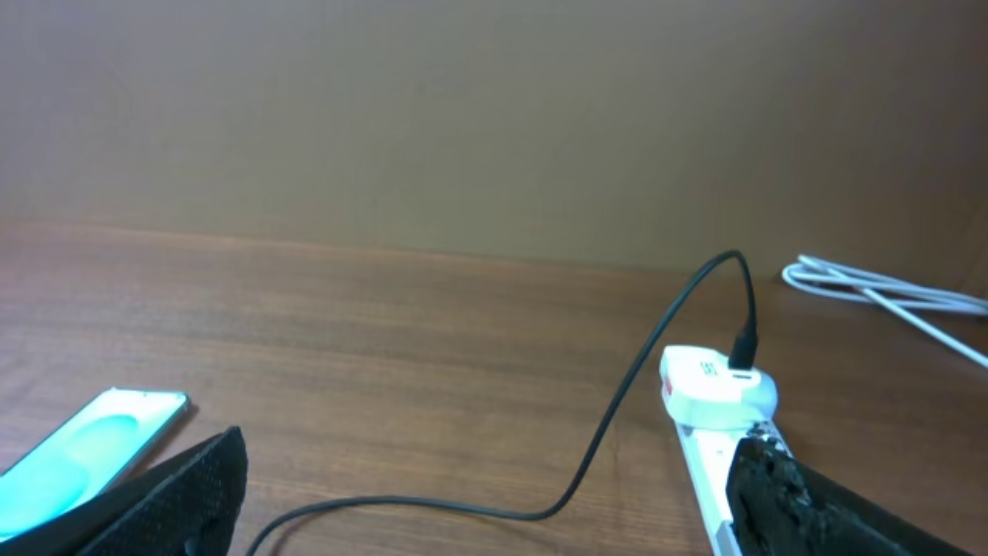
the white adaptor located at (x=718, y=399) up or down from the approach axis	down
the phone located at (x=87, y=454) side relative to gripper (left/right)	left
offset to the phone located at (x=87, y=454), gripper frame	left: 255 millimetres, down: 162 millimetres, forward: 165 millimetres
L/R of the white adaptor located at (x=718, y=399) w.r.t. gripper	right
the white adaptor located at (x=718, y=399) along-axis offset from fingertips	191 millimetres
